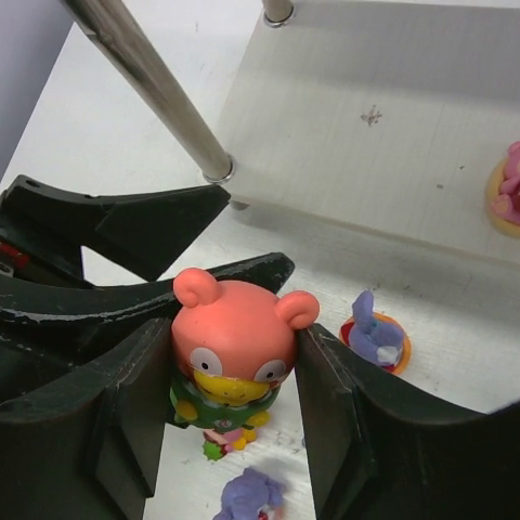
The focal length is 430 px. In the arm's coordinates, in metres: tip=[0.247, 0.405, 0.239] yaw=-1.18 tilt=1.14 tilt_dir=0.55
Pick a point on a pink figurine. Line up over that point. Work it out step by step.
Pink figurine: pixel (236, 330)
Where the gripper would land: (227, 312)
Gap right in the picture ≈ 0.011 m
Gap up in the picture ≈ -0.008 m
Picture right, in the arm's axes = (cos(yaw), sin(yaw)) = (cos(-1.18), sin(-1.18)) = (0.381, -0.925)
Picture up, in the arm's axes = (-sin(yaw), cos(yaw)) = (0.925, 0.381)
Move = gap right × picture right + gap up × picture up = 0.011 × (0.381, -0.925) + (-0.008) × (0.925, 0.381) = (-0.003, -0.013) m
New position = tip + move = (0.247, 0.405) + (-0.003, -0.013) = (0.244, 0.392) m
Distance to move = √((-0.003)² + (-0.013)²) = 0.013 m
Lined up to begin with (within 0.02 m)? 0.013 < 0.02, so yes
